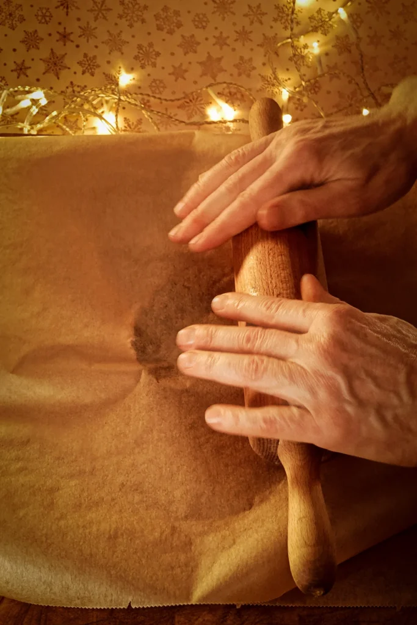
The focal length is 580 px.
Based on the photo, the length of the rolling pin located at (300, 461) is estimated at 14.6 inches.
